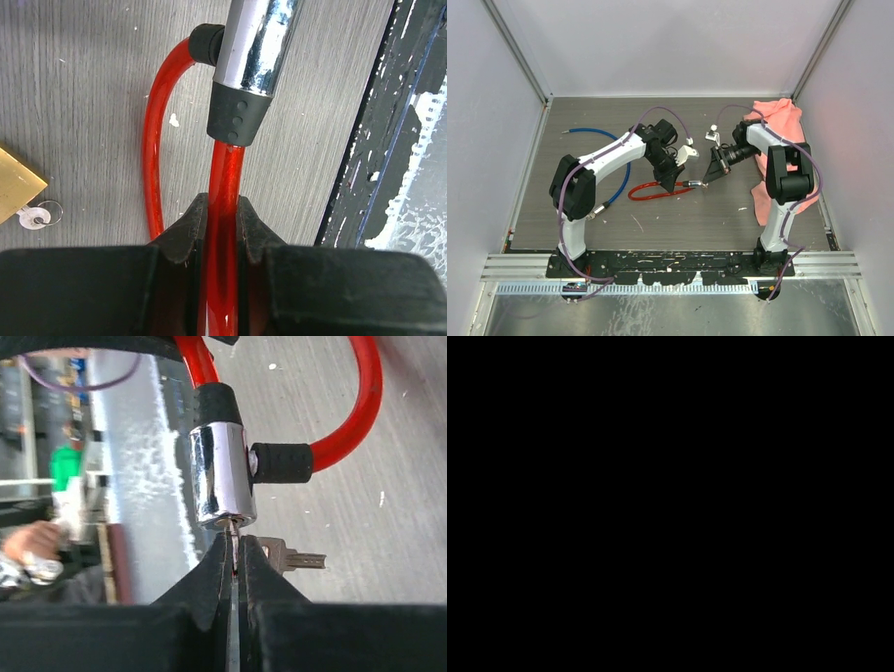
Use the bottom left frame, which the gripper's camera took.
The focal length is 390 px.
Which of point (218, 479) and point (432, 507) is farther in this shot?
point (432, 507)

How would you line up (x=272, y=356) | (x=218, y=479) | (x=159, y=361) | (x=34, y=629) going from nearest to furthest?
(x=34, y=629), (x=218, y=479), (x=272, y=356), (x=159, y=361)

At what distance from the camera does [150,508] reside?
62.8cm

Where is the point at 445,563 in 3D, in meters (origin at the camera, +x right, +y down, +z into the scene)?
(0.115, 0.031, 0.192)

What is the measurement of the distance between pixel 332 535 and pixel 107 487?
722mm

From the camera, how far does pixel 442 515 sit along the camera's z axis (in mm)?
192

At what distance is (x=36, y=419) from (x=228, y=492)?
3.873 meters

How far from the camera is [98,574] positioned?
121.5cm

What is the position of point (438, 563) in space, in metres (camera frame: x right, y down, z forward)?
(0.113, 0.031, 0.196)

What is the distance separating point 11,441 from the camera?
3.431 metres

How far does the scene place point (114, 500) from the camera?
84.6 centimetres

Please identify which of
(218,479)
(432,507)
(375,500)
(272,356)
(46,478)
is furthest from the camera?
(46,478)

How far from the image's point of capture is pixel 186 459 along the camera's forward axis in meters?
0.481

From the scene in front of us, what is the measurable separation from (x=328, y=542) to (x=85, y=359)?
98.9 centimetres

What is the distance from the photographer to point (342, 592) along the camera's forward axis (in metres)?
0.261

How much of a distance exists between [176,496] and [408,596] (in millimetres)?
355

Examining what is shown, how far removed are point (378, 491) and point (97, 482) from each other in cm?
78.6

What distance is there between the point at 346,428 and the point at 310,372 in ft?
0.363

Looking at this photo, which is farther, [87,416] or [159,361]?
[87,416]

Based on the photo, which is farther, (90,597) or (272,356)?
(90,597)

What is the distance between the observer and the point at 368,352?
0.682ft

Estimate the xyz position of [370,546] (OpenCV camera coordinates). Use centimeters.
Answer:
(9.2, 2.6, 23.6)

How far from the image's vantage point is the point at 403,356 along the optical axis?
20.5cm
